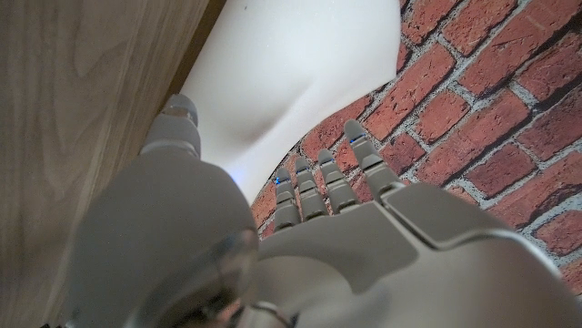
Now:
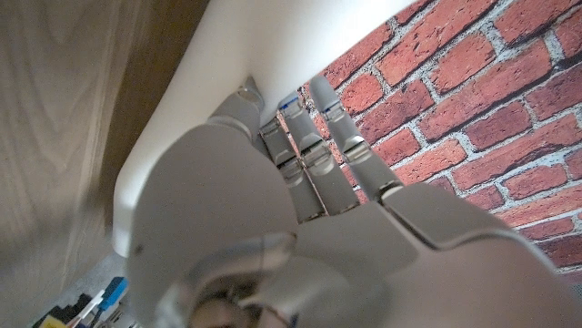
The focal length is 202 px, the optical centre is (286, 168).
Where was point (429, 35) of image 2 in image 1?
[404, 97]
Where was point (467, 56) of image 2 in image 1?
[444, 109]
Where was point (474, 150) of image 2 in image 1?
[484, 197]
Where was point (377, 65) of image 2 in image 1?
[364, 124]
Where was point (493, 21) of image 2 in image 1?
[457, 80]
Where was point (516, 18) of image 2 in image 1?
[476, 76]
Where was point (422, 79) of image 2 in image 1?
[407, 132]
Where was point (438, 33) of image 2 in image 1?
[411, 94]
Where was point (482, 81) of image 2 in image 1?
[466, 129]
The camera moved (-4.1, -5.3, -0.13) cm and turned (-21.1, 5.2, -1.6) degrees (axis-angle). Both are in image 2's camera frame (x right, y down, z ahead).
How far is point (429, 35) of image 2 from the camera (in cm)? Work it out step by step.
Match in image 1: (404, 97)
Lens distortion: small, but non-square pixels can throw off triangulation
Depth ~ 34.1 cm
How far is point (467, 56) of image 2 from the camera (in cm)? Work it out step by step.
Match in image 1: (444, 109)
Lens distortion: small, but non-square pixels can throw off triangulation
Depth ~ 33.9 cm
